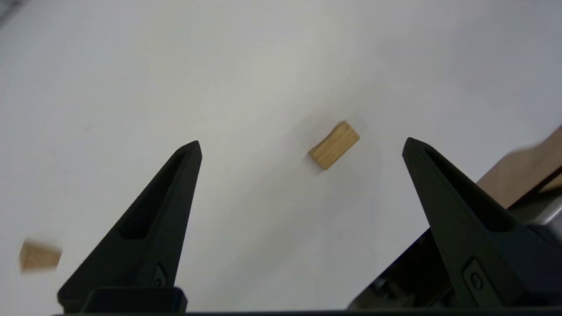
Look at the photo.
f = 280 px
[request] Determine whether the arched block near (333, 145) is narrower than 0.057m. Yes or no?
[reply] Yes
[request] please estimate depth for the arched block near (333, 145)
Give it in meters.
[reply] 0.340m
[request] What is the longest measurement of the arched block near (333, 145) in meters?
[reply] 0.062m
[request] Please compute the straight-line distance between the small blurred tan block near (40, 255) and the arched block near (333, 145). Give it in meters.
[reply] 0.394m
